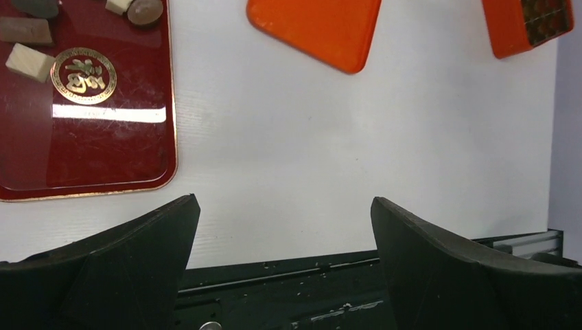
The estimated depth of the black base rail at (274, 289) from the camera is 39.9 centimetres.
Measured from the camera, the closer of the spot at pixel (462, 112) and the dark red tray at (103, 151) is the dark red tray at (103, 151).
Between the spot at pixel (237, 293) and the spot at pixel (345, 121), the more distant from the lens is the spot at pixel (345, 121).
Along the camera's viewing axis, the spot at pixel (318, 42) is 40.9 centimetres out.
